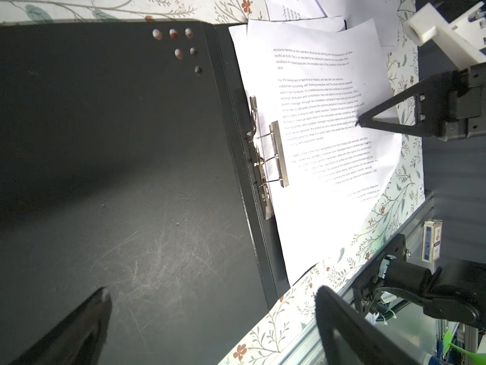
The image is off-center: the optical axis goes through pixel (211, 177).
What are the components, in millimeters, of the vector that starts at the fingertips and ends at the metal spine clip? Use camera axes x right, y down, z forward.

(52, -71, 138)

